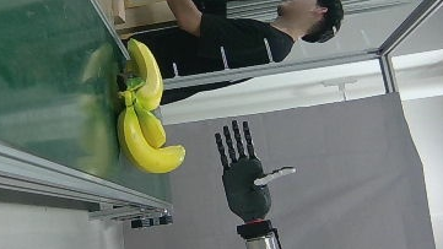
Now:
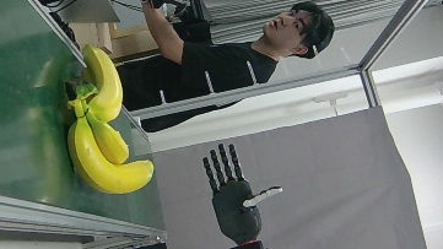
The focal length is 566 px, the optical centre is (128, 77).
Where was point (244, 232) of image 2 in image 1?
[253, 210]
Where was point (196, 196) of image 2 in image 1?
[204, 172]
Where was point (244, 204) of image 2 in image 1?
[255, 182]
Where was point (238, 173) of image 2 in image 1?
[251, 151]
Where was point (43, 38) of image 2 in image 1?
out of view
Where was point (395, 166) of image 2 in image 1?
[408, 153]
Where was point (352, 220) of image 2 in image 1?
[361, 205]
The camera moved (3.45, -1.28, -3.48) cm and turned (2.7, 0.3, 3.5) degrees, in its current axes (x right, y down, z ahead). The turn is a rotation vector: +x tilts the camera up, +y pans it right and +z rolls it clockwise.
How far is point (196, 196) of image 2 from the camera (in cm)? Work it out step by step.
Same point in image 1: (204, 172)
Lens distortion: small
Without the rotation = (204, 172) rotated by (-2.7, -0.3, -3.5) degrees = (208, 195)
Disparity in x = 208 − 196 = 12 px
Pixels from centre = 208 − 128 = 80 px
Depth = (focal length × move right − pixels from centre × move ahead) / disparity = (566 × 3.45 − 80 × (-3.48)) / 12 = (1952.7 − (-278.4)) / 12 = 2231.1 / 12 = 185.9 cm
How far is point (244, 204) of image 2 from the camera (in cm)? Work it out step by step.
Same point in image 1: (255, 182)
Lens distortion: small
Without the rotation = (255, 182) rotated by (-2.7, -0.3, -3.5) degrees = (260, 202)
Disparity in x = 260 − 244 = 16 px
Pixels from centre = 260 − 128 = 132 px
Depth = (focal length × move right − pixels from centre × move ahead) / disparity = (566 × 3.45 − 132 × (-3.48)) / 16 = (1952.7 − (-459.36)) / 16 = 2412.06 / 16 = 150.8 cm
